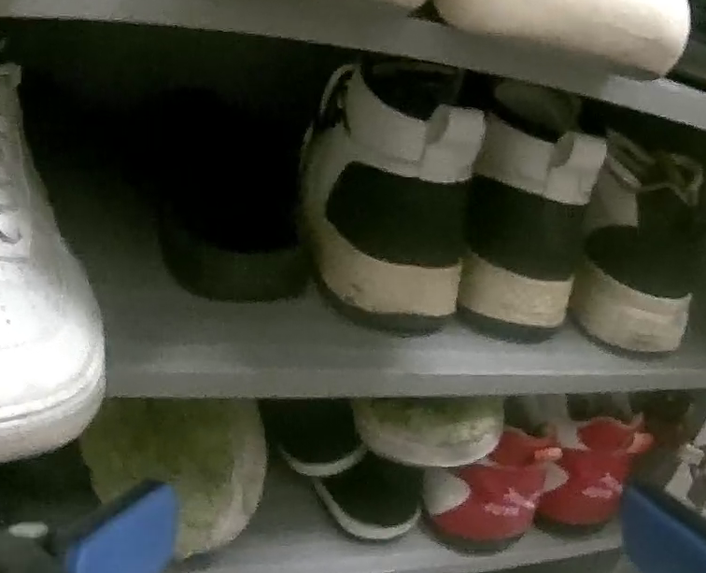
(1) From the camera, how far is point (499, 56)? Reply in plain English.
Solution: Roughly 282 mm.
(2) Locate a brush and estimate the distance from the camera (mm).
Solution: This photo doesn't show any brush.
(3) I'm trying to tell which is farther from the camera, the grey shoe cabinet seen at (319, 361) or point (294, 472). Reply in plain English.
Solution: I think point (294, 472).
